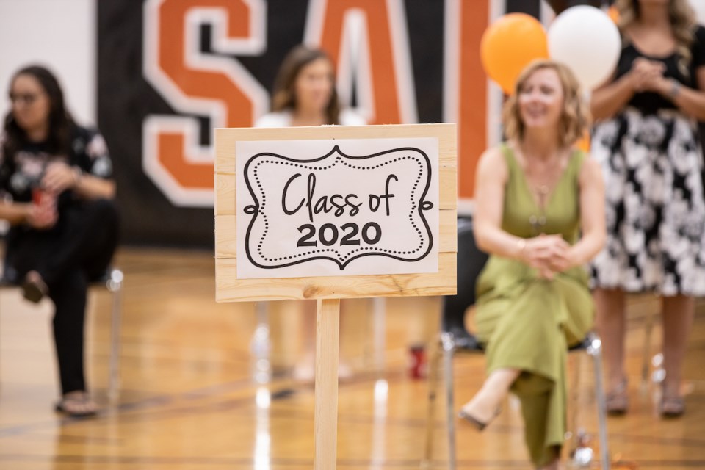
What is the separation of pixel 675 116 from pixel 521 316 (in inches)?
86.8

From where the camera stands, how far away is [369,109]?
16766mm

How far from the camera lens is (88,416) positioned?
891 centimetres

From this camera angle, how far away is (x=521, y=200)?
24.5ft

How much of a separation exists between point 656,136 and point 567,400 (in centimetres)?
194

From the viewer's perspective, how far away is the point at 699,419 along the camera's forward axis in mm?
8781

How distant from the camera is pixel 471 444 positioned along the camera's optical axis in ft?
26.6

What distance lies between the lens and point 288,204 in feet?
14.8

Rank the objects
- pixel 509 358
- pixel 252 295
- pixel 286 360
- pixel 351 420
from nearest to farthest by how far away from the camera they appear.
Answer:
pixel 252 295, pixel 509 358, pixel 351 420, pixel 286 360

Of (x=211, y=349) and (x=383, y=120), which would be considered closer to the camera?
(x=211, y=349)

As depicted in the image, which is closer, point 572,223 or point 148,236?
point 572,223

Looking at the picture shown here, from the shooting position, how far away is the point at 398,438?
8.21 metres

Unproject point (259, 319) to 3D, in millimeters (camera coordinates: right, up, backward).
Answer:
(-483, -441, -11805)

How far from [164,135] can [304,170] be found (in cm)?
1400

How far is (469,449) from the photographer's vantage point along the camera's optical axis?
7941mm

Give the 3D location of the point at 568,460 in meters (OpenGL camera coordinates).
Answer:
(0.73, -0.77, -7.74)

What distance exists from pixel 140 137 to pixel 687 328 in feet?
33.1

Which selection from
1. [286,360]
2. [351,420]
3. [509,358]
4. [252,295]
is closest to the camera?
[252,295]

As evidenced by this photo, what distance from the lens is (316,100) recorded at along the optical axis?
10.4 metres

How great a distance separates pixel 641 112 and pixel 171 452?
245cm

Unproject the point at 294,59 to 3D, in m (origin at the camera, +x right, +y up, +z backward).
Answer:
(-0.27, 0.82, -10.54)

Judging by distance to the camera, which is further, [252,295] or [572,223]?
[572,223]

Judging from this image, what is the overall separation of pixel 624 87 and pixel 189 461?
240 cm
